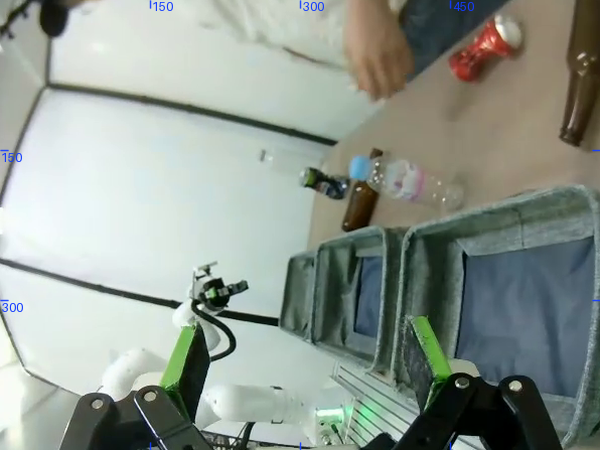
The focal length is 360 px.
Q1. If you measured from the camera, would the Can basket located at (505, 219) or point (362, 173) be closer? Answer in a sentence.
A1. Pretty sure it's the Can basket located at (505, 219).

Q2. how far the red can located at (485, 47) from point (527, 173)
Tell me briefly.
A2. Straight line: 185 mm.

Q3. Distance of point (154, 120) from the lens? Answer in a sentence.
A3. I'd say 1577 mm.

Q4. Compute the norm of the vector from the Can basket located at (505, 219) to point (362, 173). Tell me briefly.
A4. 195 mm or so.

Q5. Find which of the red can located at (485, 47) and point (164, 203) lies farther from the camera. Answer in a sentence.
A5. That's point (164, 203).

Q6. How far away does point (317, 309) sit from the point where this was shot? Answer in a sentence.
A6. It's 743 mm away.

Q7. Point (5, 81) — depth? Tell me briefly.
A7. About 1106 mm from the camera.

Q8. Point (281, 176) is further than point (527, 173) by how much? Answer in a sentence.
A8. It's 1309 mm deeper.

